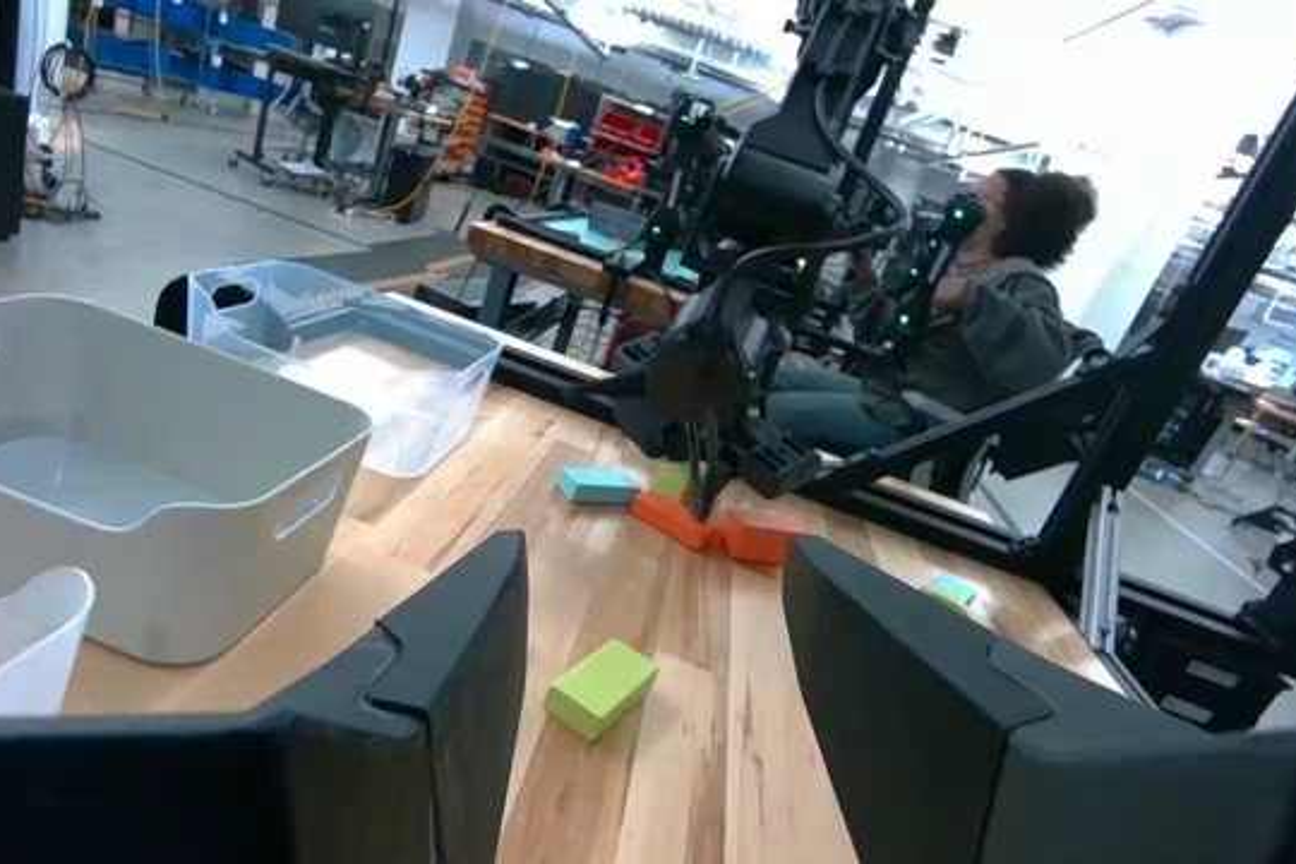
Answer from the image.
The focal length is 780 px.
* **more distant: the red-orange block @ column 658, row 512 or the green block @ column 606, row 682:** The red-orange block.
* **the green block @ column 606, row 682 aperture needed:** 3 centimeters.
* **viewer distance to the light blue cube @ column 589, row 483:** 57 centimeters.
